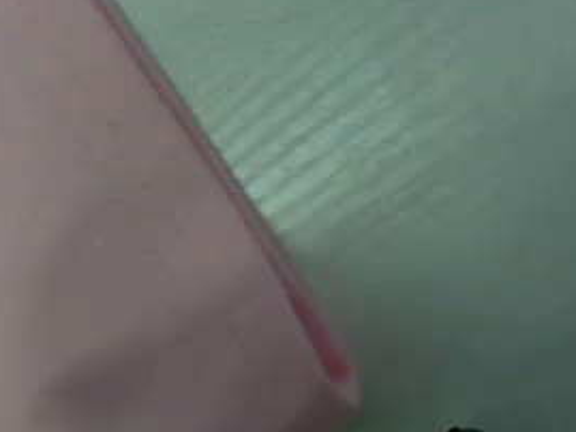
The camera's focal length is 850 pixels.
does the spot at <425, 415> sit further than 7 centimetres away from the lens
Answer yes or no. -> Yes
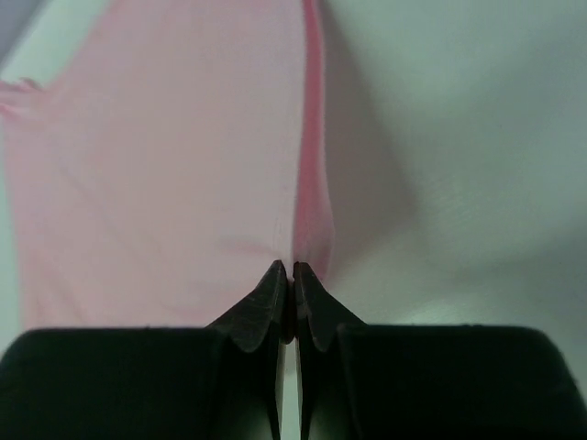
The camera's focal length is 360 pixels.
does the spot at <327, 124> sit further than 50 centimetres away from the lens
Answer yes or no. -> No
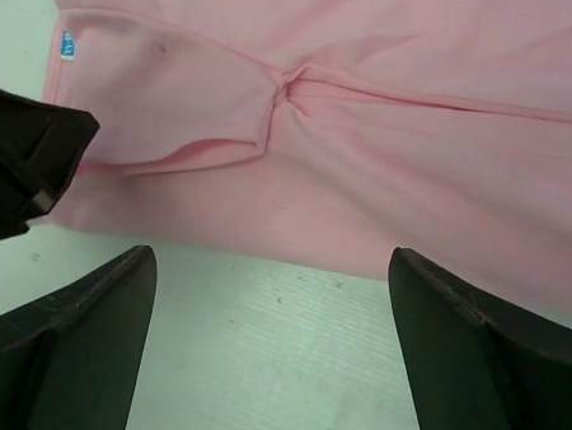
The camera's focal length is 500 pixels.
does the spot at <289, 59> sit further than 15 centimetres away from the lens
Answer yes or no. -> Yes
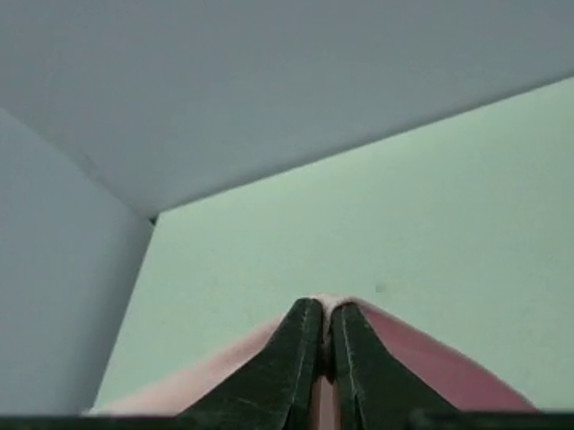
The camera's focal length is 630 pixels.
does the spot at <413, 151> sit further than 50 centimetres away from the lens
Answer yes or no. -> Yes
